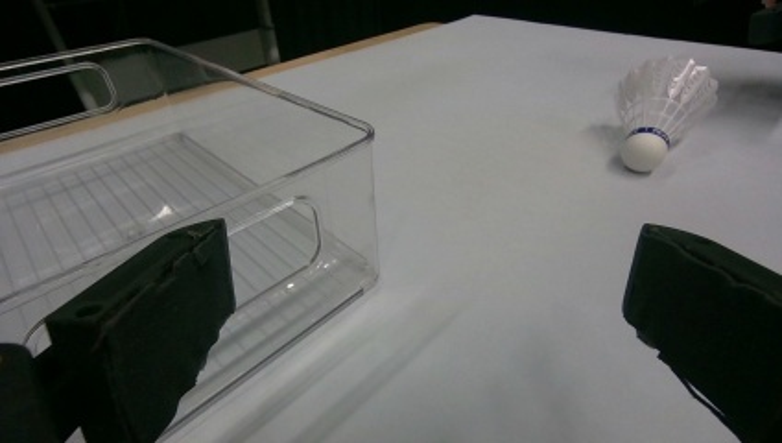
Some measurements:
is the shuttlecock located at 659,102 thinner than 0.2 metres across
Yes
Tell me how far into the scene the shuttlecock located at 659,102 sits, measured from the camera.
About 0.268 metres
